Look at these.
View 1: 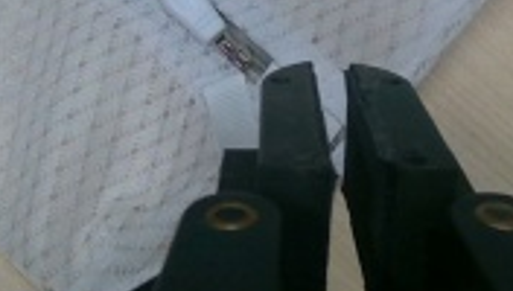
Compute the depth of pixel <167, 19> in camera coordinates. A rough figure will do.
approx. 0.17 m
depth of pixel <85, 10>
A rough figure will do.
approx. 0.17 m
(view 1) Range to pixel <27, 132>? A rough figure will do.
approx. 0.17 m
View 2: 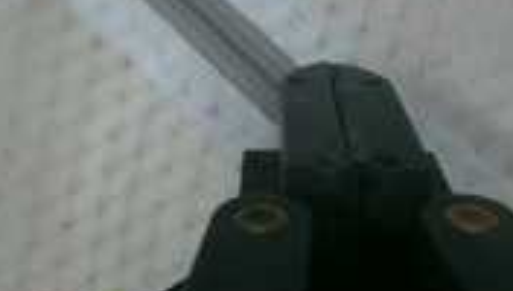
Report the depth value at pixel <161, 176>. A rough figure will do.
approx. 0.12 m
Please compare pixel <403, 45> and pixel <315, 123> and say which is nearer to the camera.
pixel <315, 123>
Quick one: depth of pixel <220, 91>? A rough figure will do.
approx. 0.12 m
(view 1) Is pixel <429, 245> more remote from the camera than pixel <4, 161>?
no
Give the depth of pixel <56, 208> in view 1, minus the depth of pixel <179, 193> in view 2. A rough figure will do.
0.04 m
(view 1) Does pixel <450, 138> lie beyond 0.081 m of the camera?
yes
